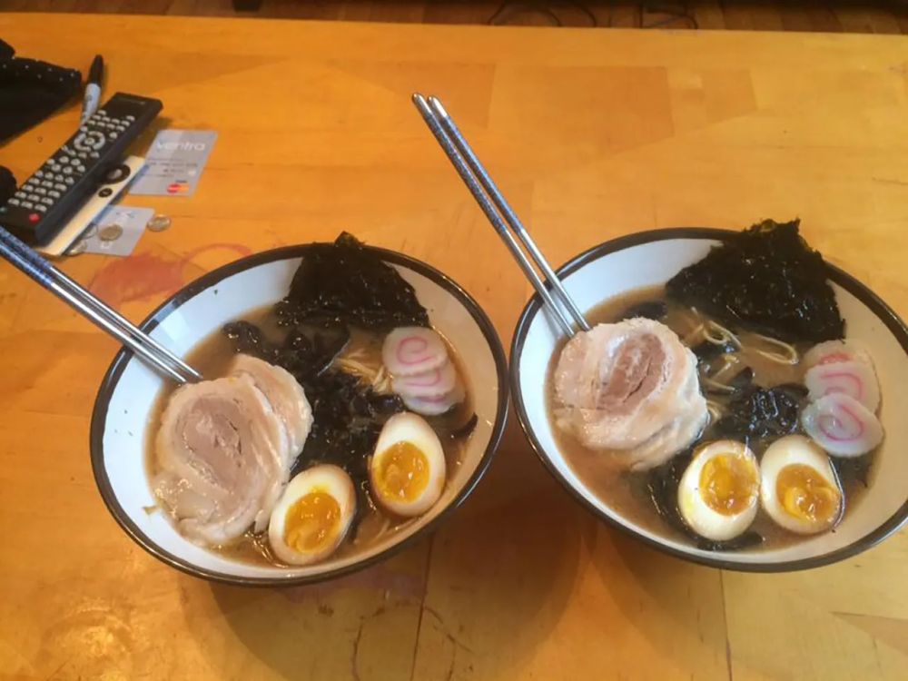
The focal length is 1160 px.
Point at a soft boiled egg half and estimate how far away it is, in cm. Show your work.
Pixel: (407, 466)
Opposite edges: (406, 517), (409, 412)
Apparent size = √((409 − 406)² + (517 − 412)²) = 105 px
Actual size ≈ 5.2 cm
Distance from the camera = focal length × actual size ÷ apparent size = 1160 × 5.2 ÷ 105 = 57.4 cm
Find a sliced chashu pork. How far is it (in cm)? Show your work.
Pixel: (221, 459)
Opposite edges: (217, 545), (226, 378)
Apparent size = √((226 − 217)² + (545 − 378)²) = 167 px
Actual size ≈ 8.5 cm
Distance from the camera = focal length × actual size ÷ apparent size = 1160 × 8.5 ÷ 167 = 59.0 cm
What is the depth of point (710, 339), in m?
0.64
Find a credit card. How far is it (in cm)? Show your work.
Pixel: (174, 162)
Opposite edges: (140, 194), (212, 130)
Apparent size = √((212 − 140)² + (194 − 130)²) = 96 px
Actual size ≈ 6.7 cm
Distance from the camera = focal length × actual size ÷ apparent size = 1160 × 6.7 ÷ 96 = 81.0 cm
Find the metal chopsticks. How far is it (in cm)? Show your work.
Pixel: (498, 212)
Opposite edges: (417, 93), (582, 329)
Apparent size = √((582 − 417)² + (329 − 93)²) = 288 px
Actual size ≈ 14.4 cm
Distance from the camera = focal length × actual size ÷ apparent size = 1160 × 14.4 ÷ 288 = 58.0 cm
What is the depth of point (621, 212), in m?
0.74
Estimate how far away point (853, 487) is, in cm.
56.1
